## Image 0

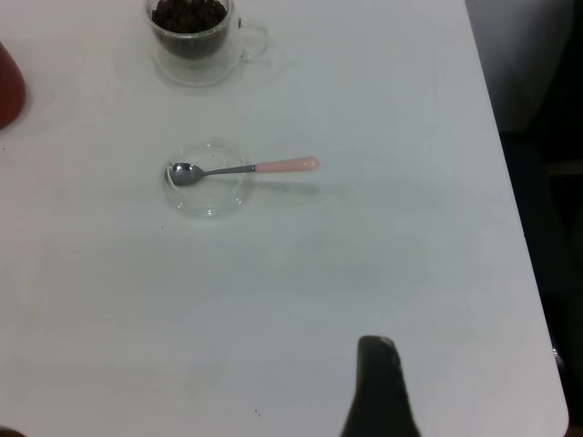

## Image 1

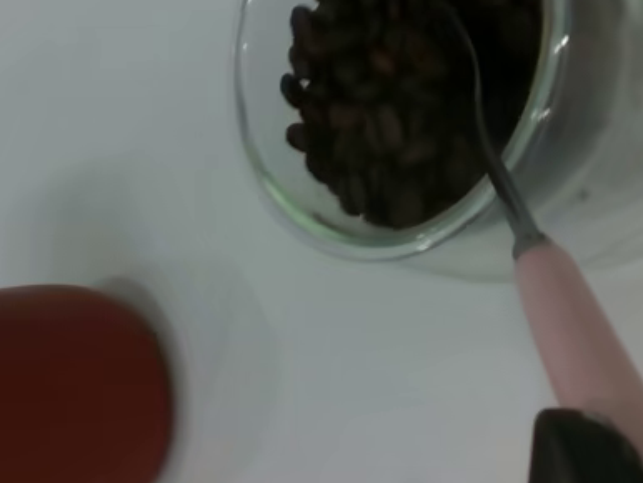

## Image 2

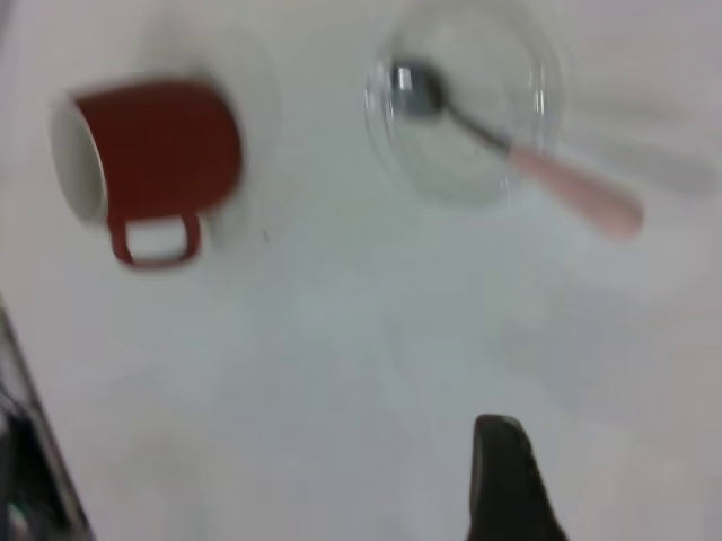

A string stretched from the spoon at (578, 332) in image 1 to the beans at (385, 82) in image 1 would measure eight centimetres.
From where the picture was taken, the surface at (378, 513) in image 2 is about forty-four centimetres away.
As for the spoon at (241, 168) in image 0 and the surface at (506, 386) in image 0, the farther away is the spoon at (241, 168) in image 0.
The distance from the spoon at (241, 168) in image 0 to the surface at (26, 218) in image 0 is twenty centimetres.
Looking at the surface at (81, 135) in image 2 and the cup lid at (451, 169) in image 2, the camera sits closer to the cup lid at (451, 169) in image 2.
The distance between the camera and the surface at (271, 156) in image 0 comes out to fifty-five centimetres.
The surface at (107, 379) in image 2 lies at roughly seventy-three centimetres from the camera.
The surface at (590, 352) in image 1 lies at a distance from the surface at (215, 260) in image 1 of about twenty-three centimetres.
